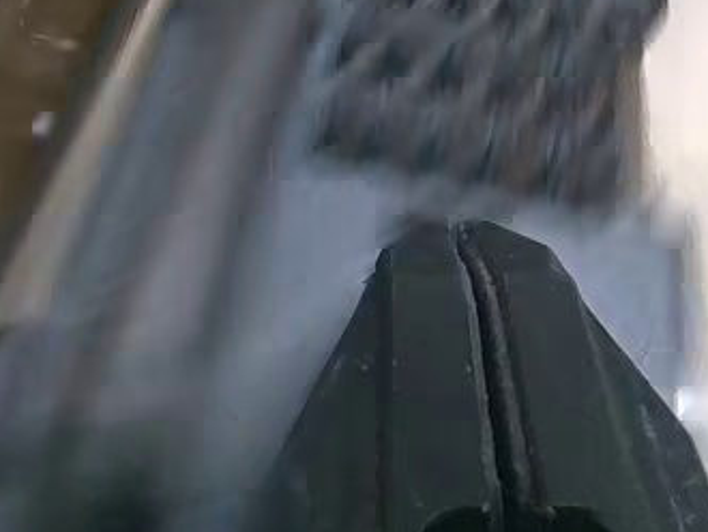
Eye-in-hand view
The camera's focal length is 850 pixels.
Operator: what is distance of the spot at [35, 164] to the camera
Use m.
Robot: roughly 0.113 metres
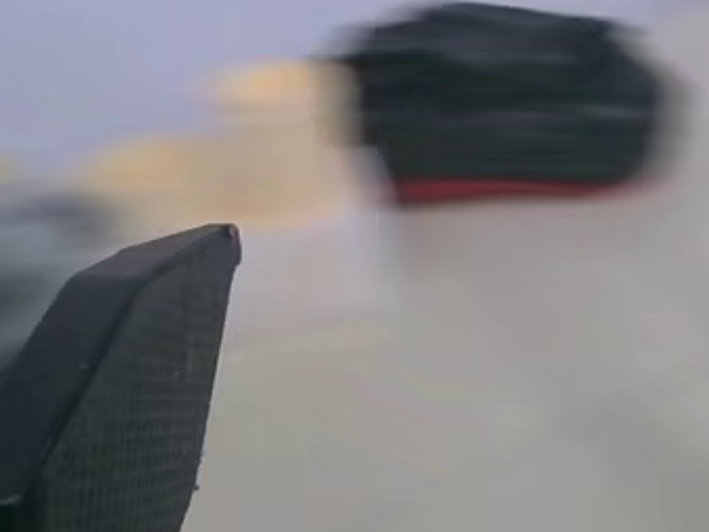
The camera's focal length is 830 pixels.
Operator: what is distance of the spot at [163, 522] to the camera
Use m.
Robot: roughly 0.082 metres
